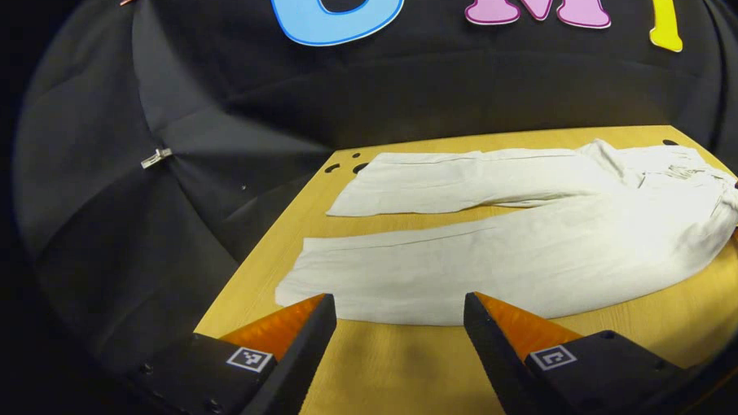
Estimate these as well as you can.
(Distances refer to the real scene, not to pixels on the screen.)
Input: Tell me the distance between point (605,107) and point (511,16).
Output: about 36.0 cm
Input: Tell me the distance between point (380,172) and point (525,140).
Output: about 35.7 cm
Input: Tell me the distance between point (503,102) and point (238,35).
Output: about 66.2 cm
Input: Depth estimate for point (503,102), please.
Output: about 48.1 cm
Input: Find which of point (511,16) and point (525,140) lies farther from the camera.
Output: point (525,140)
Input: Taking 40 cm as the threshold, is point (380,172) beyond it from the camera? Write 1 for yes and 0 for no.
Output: 1
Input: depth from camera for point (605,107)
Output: about 39.6 cm
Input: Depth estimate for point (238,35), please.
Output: about 43.5 cm
